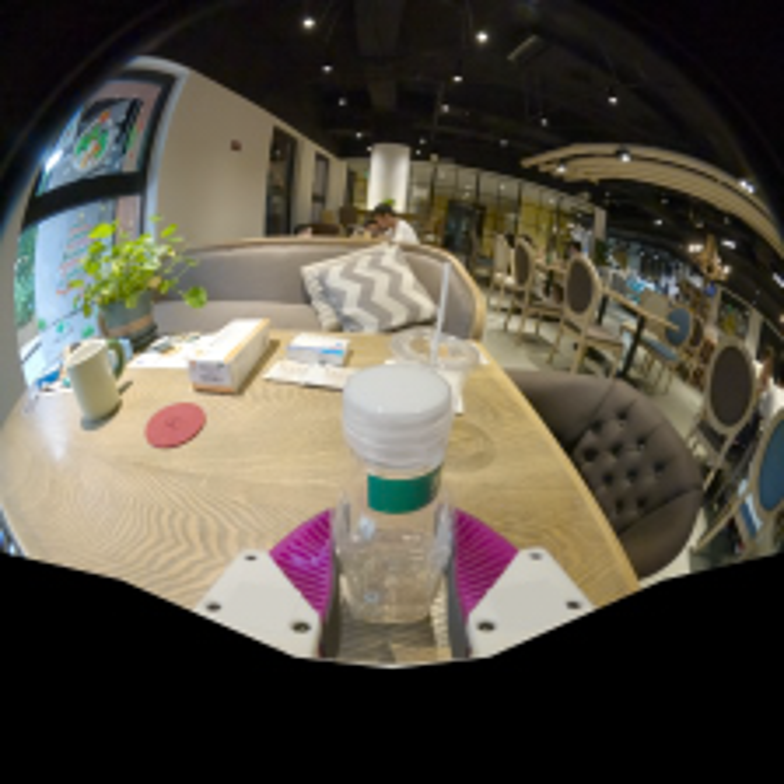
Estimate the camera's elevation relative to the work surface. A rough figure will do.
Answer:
About 9 inches.
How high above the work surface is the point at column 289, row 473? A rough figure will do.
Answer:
About 0 inches.
